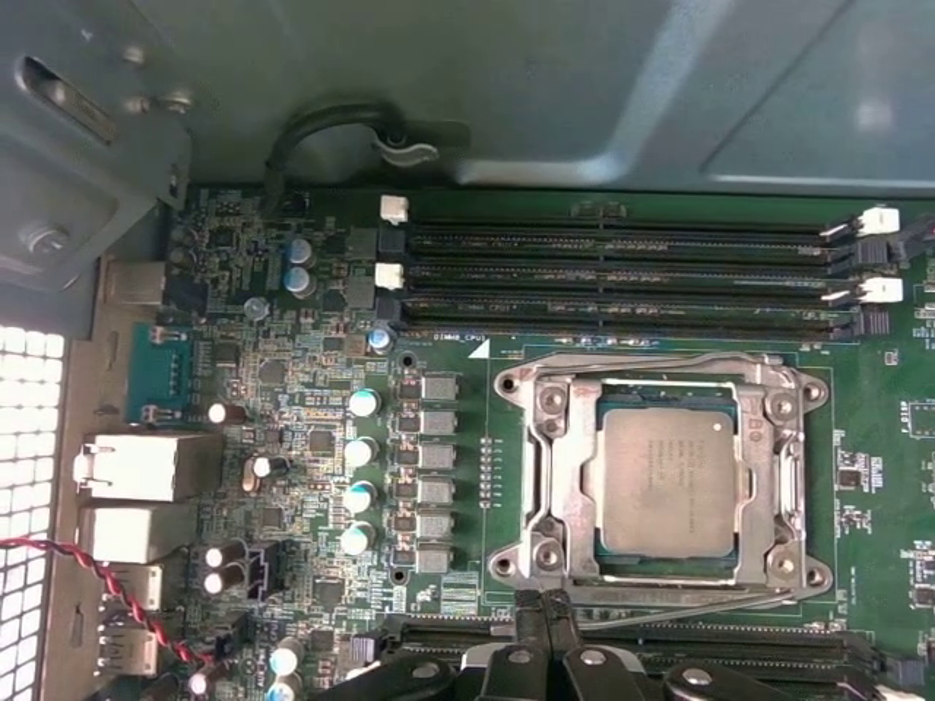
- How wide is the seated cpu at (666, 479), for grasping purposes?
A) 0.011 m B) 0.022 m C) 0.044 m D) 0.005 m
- C
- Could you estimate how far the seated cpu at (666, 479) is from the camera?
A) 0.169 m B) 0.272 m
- A
